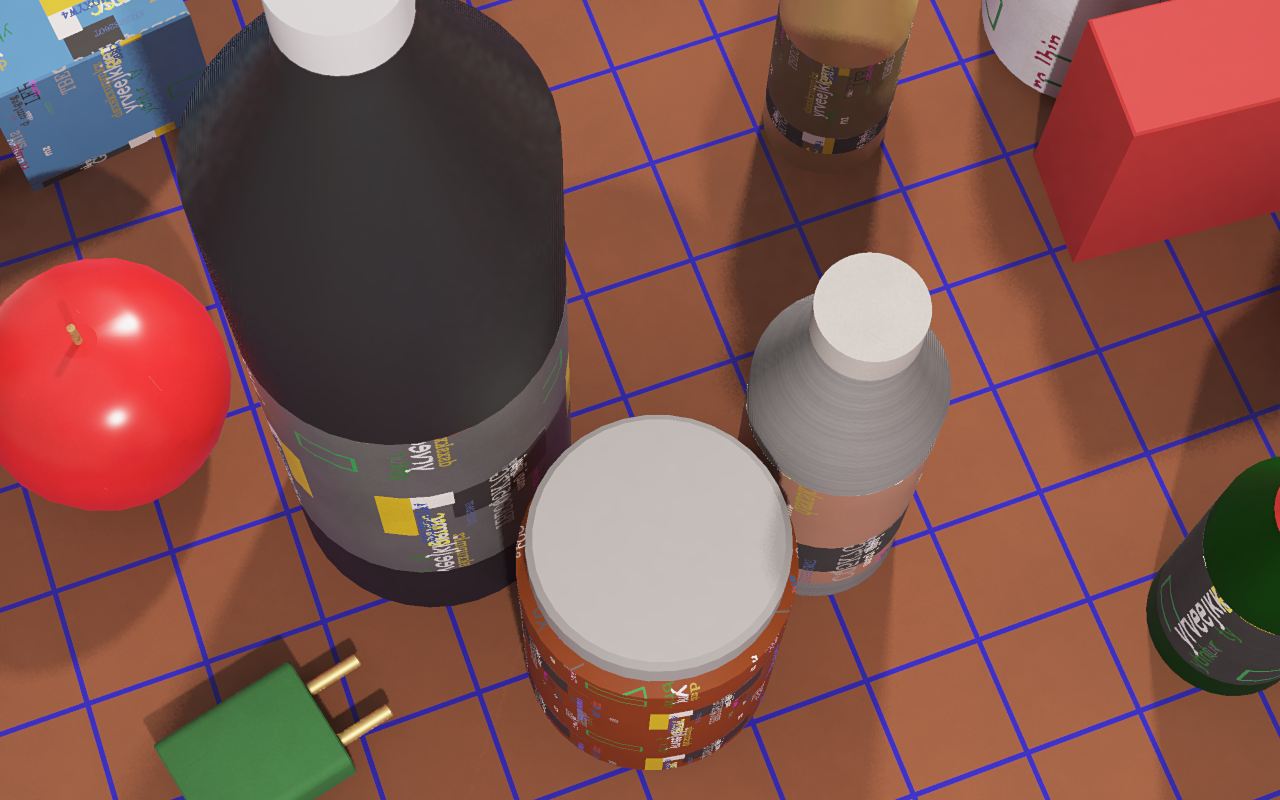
Q: Between the jar at (654, 590) and the bottle at (848, 413), how far is it, in centimetres?
A: 6.9 cm
Q: From where the camera sits, does the charger at (266, 742) lie nearer than the bottle at (848, 413)?
A: No
Q: The spot at (1106, 199): less than 160 cm from camera?
A: Yes
Q: The spot at (210, 377) is how far from the camera, in centimetres?
A: 69.2 cm
Q: What distance separates the jar at (654, 590) from the camera, in centimetres?
A: 59.7 cm
Q: So is the spot at (1202, 84) further from the camera than 100 cm, would you say?
A: No
Q: What's the camera depth reading for the spot at (379, 404), in centimetres?
A: 54.8 cm
Q: How far into the scene is the spot at (717, 707), counting from the camera, in centimetres?
A: 63.6 cm
